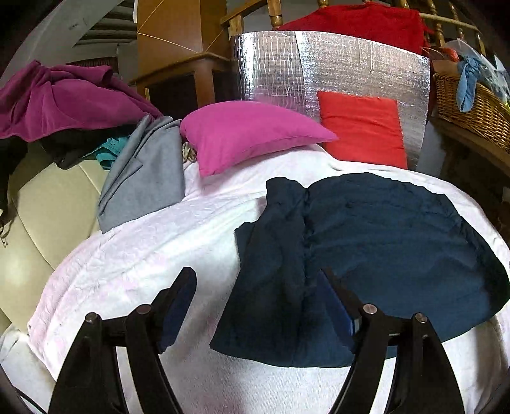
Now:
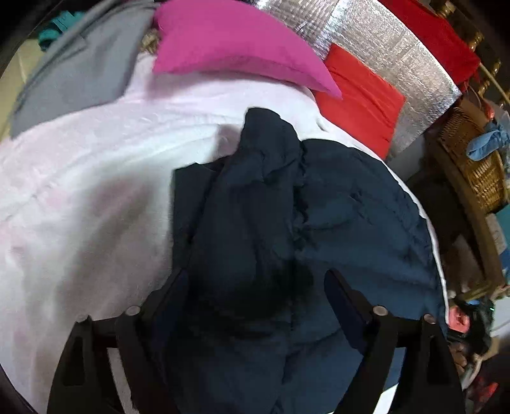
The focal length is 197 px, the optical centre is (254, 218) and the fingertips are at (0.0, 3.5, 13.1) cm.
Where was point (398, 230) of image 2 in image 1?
[398, 212]
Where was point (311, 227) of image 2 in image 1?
[317, 234]
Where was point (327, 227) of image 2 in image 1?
[328, 230]
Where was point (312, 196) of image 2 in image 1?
[316, 216]
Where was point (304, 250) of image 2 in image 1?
[311, 247]
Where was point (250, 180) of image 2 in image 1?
[275, 221]
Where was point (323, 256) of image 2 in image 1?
[326, 246]
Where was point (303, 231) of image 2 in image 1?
[311, 237]
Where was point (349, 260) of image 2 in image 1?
[347, 243]
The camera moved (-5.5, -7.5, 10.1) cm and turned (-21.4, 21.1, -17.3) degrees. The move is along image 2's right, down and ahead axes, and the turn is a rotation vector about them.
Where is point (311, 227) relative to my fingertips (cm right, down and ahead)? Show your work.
Match in image 1: (317, 234)
Lens distortion: small
With the camera's turn undone = (317, 234) rotated by (21.4, -21.1, 17.3) degrees = (247, 167)
Disparity in x = 247 - 311 = -64 px
Pixels from centre = 247 - 254 = -7 px
Depth = (focal length * move right - pixels from centre * move ahead) / disparity = (197 * (-5.5) - (-7) * 10.1) / (-64) = (-1083.5 - (-70.7)) / (-64) = -1012.8 / (-64) = 15.8 cm
Right of the camera ~ 4.7 cm
Down from the camera ~ 0.8 cm
Offset = (right, down, depth) - fingertips = (4.7, 0.8, 15.8) - (0.0, 3.5, 13.1) = (4.7, -2.7, 2.7) cm
Would the fingertips close on that exact spot? no
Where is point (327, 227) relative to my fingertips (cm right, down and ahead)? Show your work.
Match in image 1: (328, 230)
Lens distortion: small
With the camera's turn undone = (328, 230) rotated by (21.4, -21.1, 17.3) degrees = (258, 167)
Disparity in x = 258 - 327 = -69 px
Pixels from centre = 258 - 254 = 4 px
Depth = (focal length * move right - pixels from centre * move ahead) / disparity = (197 * (-5.5) - 4 * 10.1) / (-69) = (-1083.5 - 40.4) / (-69) = -1123.9 / (-69) = 16.3 cm
Right of the camera ~ 6.3 cm
Down from the camera ~ 0.8 cm
Offset = (right, down, depth) - fingertips = (6.3, 0.8, 16.3) - (0.0, 3.5, 13.1) = (6.3, -2.7, 3.2) cm
Would the fingertips close on that exact spot? no
